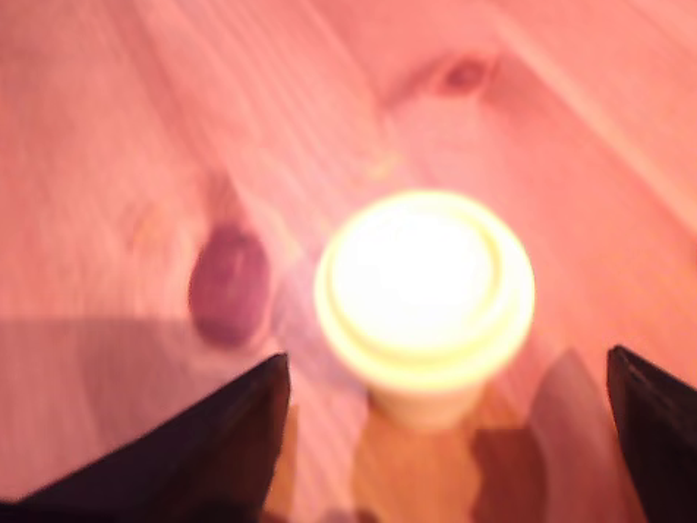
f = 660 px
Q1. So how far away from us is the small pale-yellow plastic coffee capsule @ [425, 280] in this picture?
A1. 10.6 cm or so.

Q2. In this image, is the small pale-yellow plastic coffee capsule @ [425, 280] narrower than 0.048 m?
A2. yes

